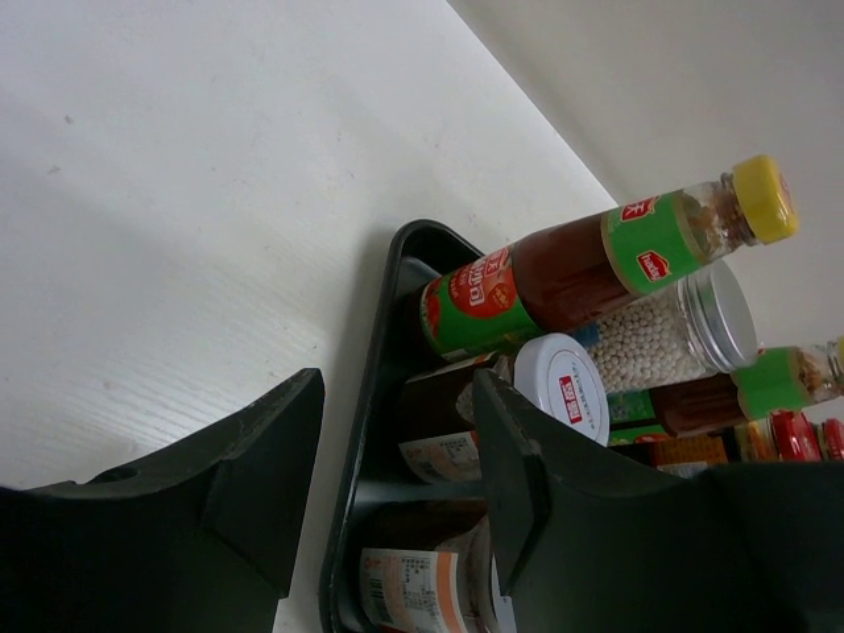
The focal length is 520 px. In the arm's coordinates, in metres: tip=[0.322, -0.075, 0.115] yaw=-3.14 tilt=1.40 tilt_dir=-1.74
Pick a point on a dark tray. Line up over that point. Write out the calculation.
Dark tray: at (426, 249)
Where the gripper would land: (233, 439)
Offset right in the picture: about 0.099 m
Offset up in the picture: about 0.131 m
Picture right, in the arm's axes = (cos(yaw), sin(yaw)) = (cos(-3.14), sin(-3.14)) = (-1.000, -0.002)
Picture up, in the arm's axes = (-sin(yaw), cos(yaw)) = (0.002, -1.000)
Move = offset right * picture right + offset up * picture up = 0.099 * (-1.000, -0.002) + 0.131 * (0.002, -1.000) = (-0.099, -0.131) m
Target = tip + move = (0.322, -0.075) + (-0.099, -0.131) = (0.223, -0.206) m
Distance to move = sqrt((-0.099)^2 + (-0.131)^2) = 0.164 m
Lined up already (within 0.02 m)? 0.164 >= 0.02, so no
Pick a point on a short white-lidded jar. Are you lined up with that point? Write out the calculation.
Short white-lidded jar: at (687, 332)
Where the gripper would land: (233, 439)
Offset right in the picture: about 0.155 m
Offset up in the picture: about 0.052 m
Picture right, in the arm's axes = (cos(yaw), sin(yaw)) = (cos(-3.14), sin(-3.14)) = (-1.000, -0.002)
Picture up, in the arm's axes = (-sin(yaw), cos(yaw)) = (0.002, -1.000)
Move = offset right * picture right + offset up * picture up = 0.155 * (-1.000, -0.002) + 0.052 * (0.002, -1.000) = (-0.155, -0.052) m
Target = tip + move = (0.322, -0.075) + (-0.155, -0.052) = (0.167, -0.127) m
Distance to move = sqrt((-0.155)^2 + (-0.052)^2) = 0.163 m
Lined up (within 0.02 m)? 0.163 >= 0.02, so no
